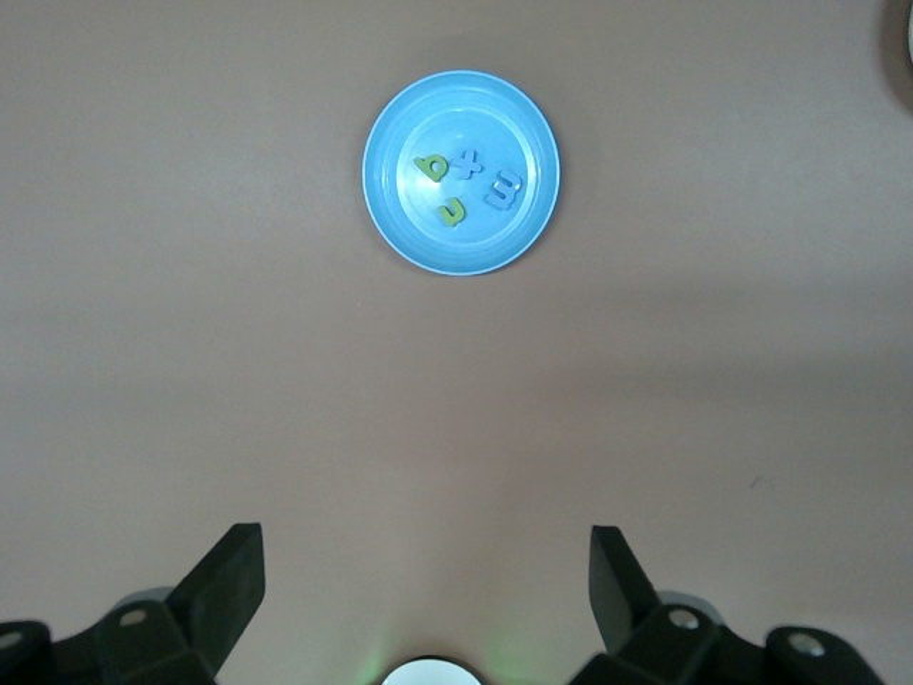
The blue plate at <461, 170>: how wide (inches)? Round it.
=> ~8 inches
